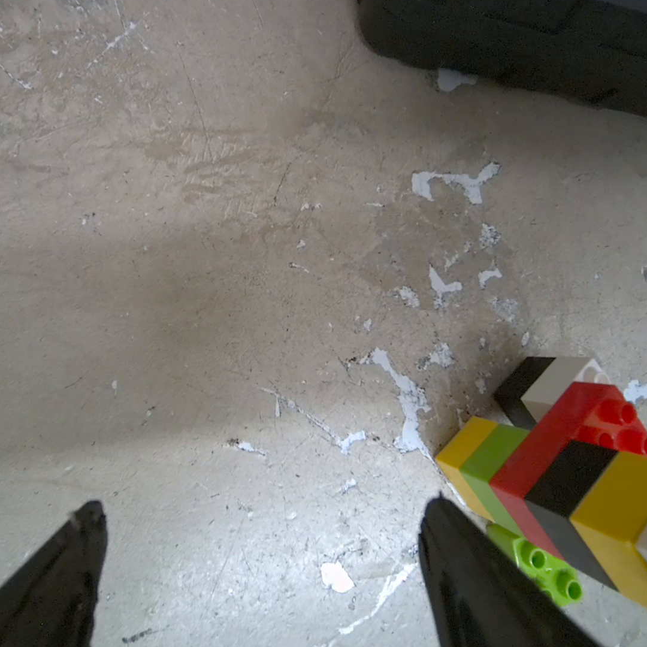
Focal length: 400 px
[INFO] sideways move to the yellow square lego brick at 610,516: 10.5cm right.
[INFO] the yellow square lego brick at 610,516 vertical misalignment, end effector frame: 2.6cm down.
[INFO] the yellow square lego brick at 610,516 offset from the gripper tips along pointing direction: 2.1cm.
